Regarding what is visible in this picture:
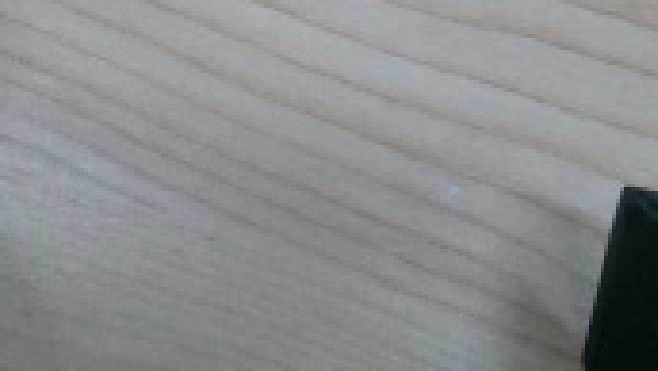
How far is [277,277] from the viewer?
106 mm

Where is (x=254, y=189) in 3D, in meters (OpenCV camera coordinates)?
(-0.010, 0.001, 0.111)

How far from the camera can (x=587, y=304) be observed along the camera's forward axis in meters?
0.111

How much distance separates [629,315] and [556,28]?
5.5 cm

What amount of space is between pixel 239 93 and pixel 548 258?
0.046 m

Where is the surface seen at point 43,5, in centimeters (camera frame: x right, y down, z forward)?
(-4.3, -2.7, 12.0)

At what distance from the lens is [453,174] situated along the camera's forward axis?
0.383 ft

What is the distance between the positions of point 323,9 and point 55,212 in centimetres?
5.1

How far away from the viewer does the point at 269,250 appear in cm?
10.7

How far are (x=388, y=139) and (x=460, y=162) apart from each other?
0.033ft

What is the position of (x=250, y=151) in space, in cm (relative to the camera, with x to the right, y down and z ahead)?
(-1.1, -0.5, 11.4)

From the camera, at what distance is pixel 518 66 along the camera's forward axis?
12.7 cm

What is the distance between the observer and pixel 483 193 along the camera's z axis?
0.381 feet

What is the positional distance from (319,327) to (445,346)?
0.60 inches

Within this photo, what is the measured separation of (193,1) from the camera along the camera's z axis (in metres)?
0.124

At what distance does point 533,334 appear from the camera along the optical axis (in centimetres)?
10.8

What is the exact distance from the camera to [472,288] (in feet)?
0.359
